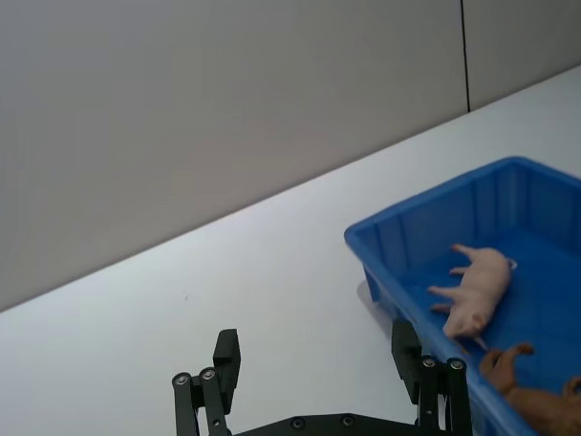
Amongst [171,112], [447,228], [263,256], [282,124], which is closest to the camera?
[447,228]

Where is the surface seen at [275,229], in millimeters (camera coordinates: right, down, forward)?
(-18, 14, 459)

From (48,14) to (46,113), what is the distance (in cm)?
10.0

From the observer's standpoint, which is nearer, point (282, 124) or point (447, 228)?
point (447, 228)

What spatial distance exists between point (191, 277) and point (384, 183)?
26.3 centimetres

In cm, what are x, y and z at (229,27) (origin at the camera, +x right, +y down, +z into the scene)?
(-7.2, -22.6, 44.1)

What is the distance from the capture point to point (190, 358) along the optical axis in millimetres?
325

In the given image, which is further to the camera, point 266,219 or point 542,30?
point 542,30

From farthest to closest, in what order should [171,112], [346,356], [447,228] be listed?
[171,112] > [447,228] > [346,356]

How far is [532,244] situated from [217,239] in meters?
0.337

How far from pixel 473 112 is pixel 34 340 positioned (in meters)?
0.660

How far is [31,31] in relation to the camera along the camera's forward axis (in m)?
0.378

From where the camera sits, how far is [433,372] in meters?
0.147

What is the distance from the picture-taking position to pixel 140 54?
42.3cm

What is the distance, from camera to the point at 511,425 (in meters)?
0.163

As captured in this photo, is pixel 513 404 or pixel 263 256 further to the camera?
pixel 263 256

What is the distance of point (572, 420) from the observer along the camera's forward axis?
18.8 cm

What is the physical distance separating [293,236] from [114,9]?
0.315 metres

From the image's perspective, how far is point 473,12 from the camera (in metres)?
0.526

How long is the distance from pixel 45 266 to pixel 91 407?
24.5 centimetres

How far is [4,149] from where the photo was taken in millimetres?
412

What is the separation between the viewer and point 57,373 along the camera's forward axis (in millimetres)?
351

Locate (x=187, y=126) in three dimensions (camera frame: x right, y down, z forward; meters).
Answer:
(-0.128, -0.114, 0.468)
